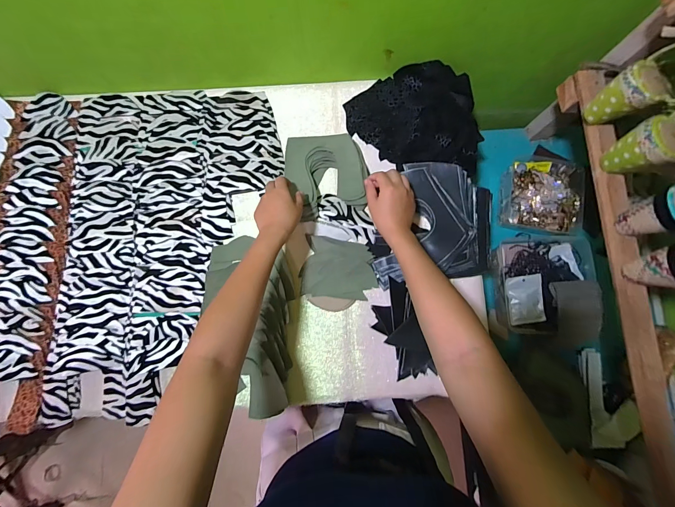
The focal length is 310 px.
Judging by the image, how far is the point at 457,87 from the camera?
59.7 centimetres

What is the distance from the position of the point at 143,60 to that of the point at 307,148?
0.331 m

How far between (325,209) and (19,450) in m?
1.455

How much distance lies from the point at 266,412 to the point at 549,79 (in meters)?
0.865

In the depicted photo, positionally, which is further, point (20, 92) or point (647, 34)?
point (20, 92)

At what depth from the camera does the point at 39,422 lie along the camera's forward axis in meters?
0.538

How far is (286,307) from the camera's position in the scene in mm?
570

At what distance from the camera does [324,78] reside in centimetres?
60.4

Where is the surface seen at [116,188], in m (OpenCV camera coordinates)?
(-0.414, -0.121, 0.586)

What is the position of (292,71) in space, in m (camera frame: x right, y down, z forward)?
(-0.085, -0.343, 0.590)

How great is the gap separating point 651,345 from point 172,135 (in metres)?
0.865

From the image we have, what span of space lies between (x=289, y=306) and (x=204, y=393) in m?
0.280

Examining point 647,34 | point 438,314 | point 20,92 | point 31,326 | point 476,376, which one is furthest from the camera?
point 20,92

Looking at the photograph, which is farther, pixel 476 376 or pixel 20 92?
pixel 20 92

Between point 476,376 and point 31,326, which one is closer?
point 476,376

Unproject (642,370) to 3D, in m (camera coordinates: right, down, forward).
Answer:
(0.442, 0.169, 0.454)

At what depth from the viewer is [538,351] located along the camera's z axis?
659 mm

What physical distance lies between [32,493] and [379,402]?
1.510 m

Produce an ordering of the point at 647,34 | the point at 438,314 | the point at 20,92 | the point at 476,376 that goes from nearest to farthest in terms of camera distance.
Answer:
the point at 476,376 → the point at 438,314 → the point at 647,34 → the point at 20,92

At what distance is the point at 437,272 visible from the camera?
0.425 metres

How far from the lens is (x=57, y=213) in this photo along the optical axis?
1.926ft

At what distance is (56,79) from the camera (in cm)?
59.4

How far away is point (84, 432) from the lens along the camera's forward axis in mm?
1322
